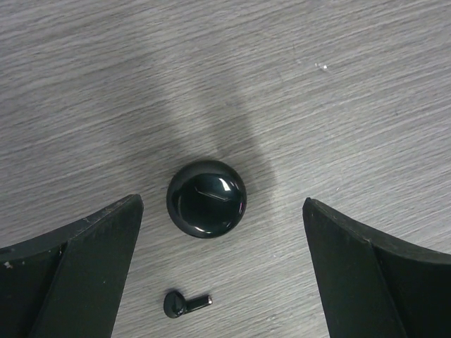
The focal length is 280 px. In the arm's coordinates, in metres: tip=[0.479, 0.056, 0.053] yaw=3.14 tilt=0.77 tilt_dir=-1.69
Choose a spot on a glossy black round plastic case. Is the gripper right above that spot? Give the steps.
Glossy black round plastic case: pixel (207, 197)
Where the gripper would land: (219, 196)
Gap right in the picture ≈ -0.007 m
Gap up in the picture ≈ -0.001 m
Picture right, in the arm's axes = (cos(yaw), sin(yaw)) = (cos(3.14), sin(3.14)) = (-1.000, 0.002)
Picture up, in the arm's axes = (-sin(yaw), cos(yaw)) = (-0.002, -1.000)
Move = gap right × picture right + gap up × picture up = -0.007 × (-1.000, 0.002) + (-0.001) × (-0.002, -1.000) = (0.007, 0.001) m
Goal = tip + move = (0.479, 0.056) + (0.007, 0.001) = (0.486, 0.057) m
Distance to move = √(0.007² + 0.001²) = 0.007 m
Lined up (within 0.02 m)? 0.007 < 0.02, so yes
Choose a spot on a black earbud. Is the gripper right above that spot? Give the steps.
Black earbud: pixel (176, 305)
Where the gripper would land: (219, 196)
Gap right in the picture ≈ -0.027 m
Gap up in the picture ≈ -0.077 m
Picture right, in the arm's axes = (cos(yaw), sin(yaw)) = (cos(3.14), sin(3.14)) = (-1.000, 0.002)
Picture up, in the arm's axes = (-sin(yaw), cos(yaw)) = (-0.002, -1.000)
Move = gap right × picture right + gap up × picture up = -0.027 × (-1.000, 0.002) + (-0.077) × (-0.002, -1.000) = (0.027, 0.077) m
Goal = tip + move = (0.479, 0.056) + (0.027, 0.077) = (0.506, 0.133) m
Distance to move = √(0.027² + 0.077²) = 0.082 m
Lined up (within 0.02 m)? 0.082 ≥ 0.02, so no
